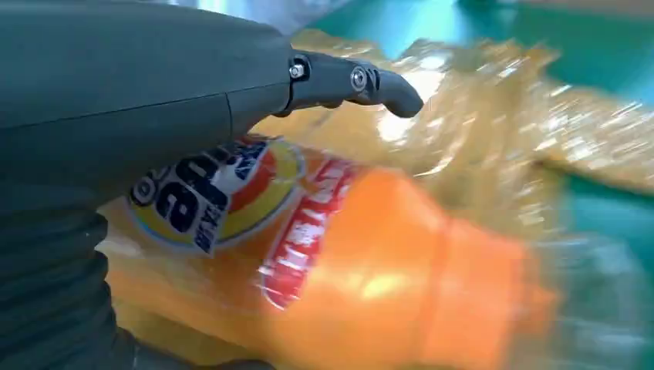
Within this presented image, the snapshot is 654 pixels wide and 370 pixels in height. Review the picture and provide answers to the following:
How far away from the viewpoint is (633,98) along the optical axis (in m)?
0.296

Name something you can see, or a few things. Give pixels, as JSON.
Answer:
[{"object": "held bottle", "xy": [371, 270]}]
